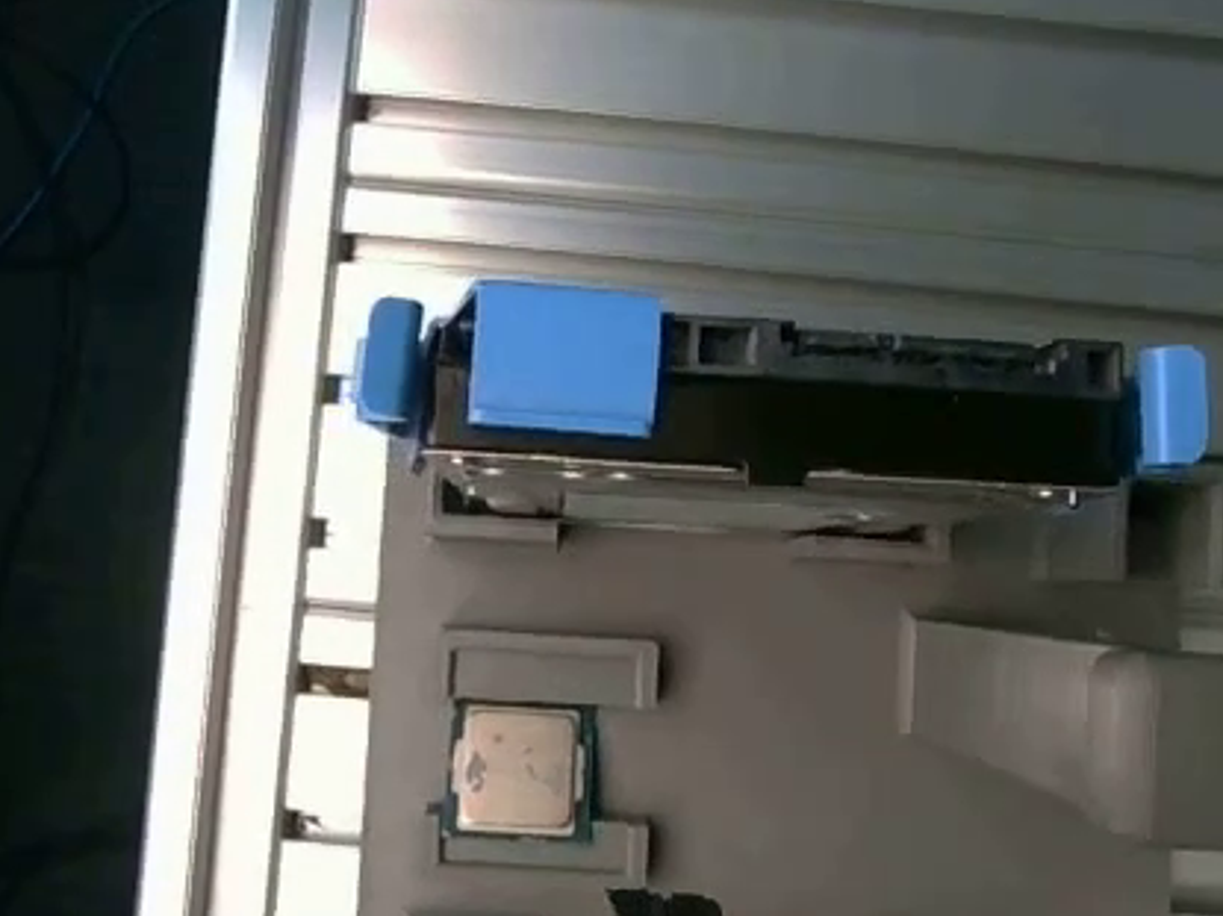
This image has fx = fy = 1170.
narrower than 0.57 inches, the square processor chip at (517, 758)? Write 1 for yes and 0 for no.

0

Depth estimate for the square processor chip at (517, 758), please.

approx. 302 millimeters

